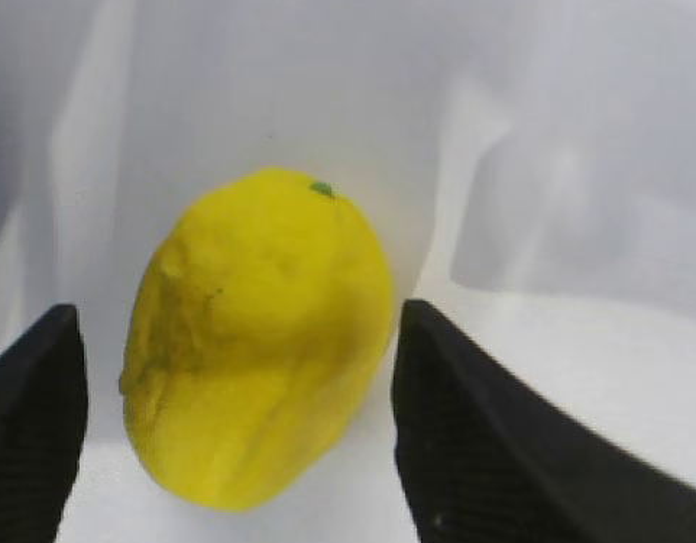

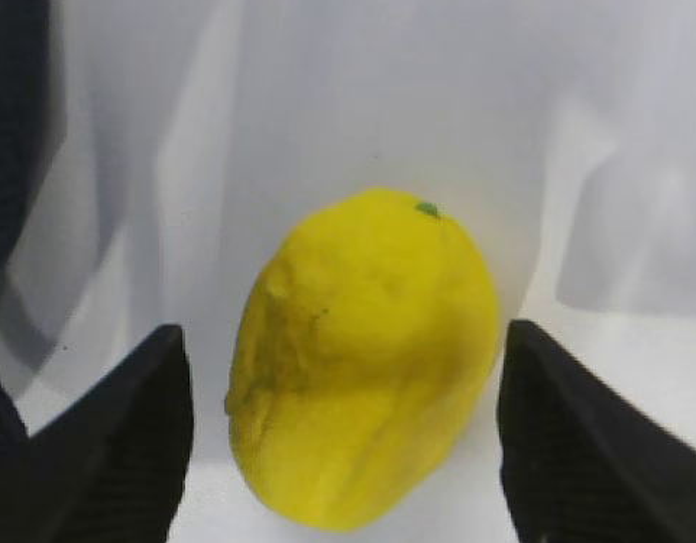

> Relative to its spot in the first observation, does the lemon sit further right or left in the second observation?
right
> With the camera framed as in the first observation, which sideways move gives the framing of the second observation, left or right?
left
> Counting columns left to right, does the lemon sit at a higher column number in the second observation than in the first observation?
yes
